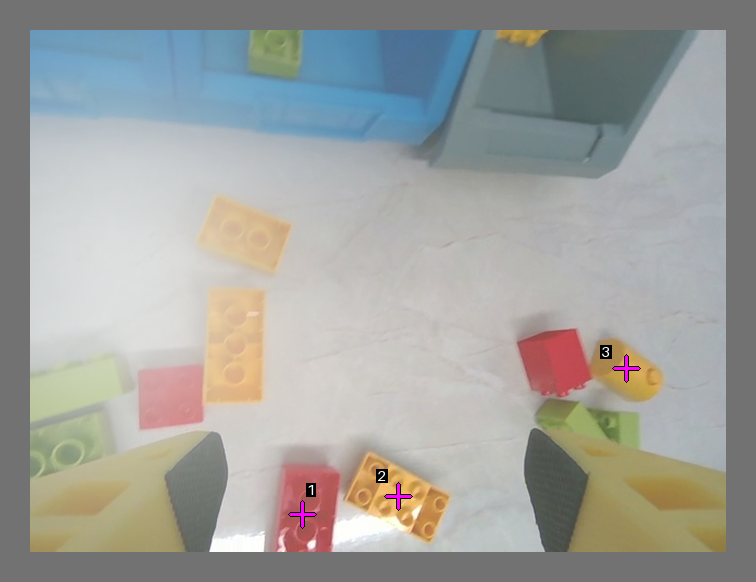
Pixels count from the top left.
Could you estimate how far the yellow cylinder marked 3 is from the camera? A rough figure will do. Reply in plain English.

The z-distance from the camera to the yellow cylinder marked 3 is 32 cm.

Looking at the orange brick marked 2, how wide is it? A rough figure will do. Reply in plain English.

The real width of the orange brick marked 2 is roughly 3 cm.

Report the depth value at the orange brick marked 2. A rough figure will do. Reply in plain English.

From the lens, the orange brick marked 2 is about 26 cm away.

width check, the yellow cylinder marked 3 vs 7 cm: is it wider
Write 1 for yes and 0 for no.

0

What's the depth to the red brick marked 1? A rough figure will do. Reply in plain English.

The red brick marked 1 is at a depth of 24 cm.

